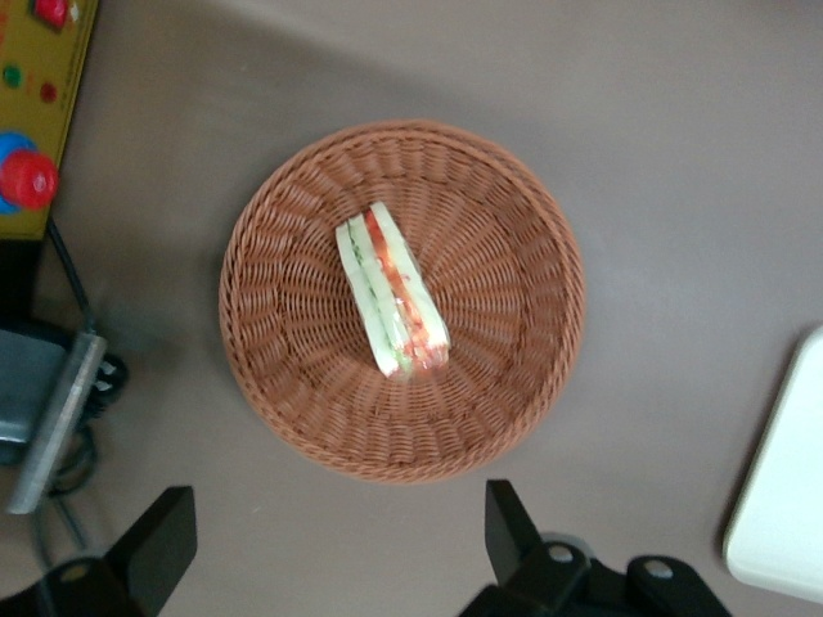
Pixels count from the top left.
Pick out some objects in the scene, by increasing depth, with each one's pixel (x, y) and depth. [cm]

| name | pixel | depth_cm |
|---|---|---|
| wrapped sandwich | [408, 337] | 33.4 |
| yellow control box | [43, 43] | 34.6 |
| gray metal device | [67, 400] | 37.3 |
| gray metal device | [31, 365] | 37.6 |
| brown wicker basket | [498, 256] | 44.1 |

